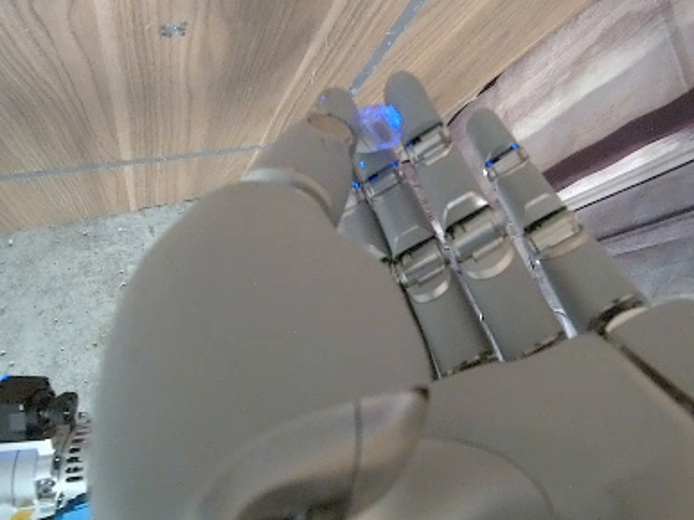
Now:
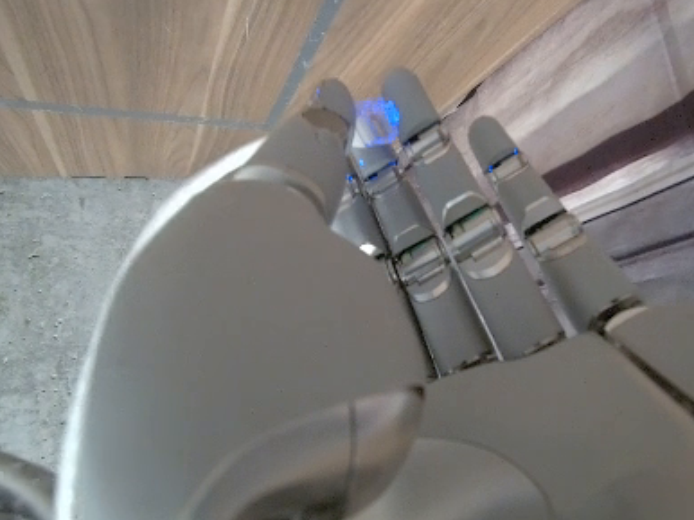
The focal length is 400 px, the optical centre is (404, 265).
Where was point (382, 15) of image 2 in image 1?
[424, 44]
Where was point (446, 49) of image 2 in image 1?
[474, 56]
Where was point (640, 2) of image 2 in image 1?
[648, 4]
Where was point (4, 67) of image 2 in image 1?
[113, 141]
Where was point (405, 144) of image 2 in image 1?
moved
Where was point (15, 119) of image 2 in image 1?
[108, 176]
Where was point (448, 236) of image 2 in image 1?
moved
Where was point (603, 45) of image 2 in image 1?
[616, 42]
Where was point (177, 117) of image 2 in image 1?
[239, 149]
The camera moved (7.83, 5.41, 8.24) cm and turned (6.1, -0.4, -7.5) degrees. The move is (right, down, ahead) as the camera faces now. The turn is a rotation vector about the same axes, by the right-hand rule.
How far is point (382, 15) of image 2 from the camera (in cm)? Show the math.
Match in image 1: (424, 44)
Lens distortion: small, but non-square pixels can throw off triangulation
Depth ≈ 41.5 cm
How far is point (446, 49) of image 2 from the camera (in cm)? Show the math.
Match in image 1: (474, 56)
Lens distortion: small, but non-square pixels can throw off triangulation
Depth ≈ 49.0 cm
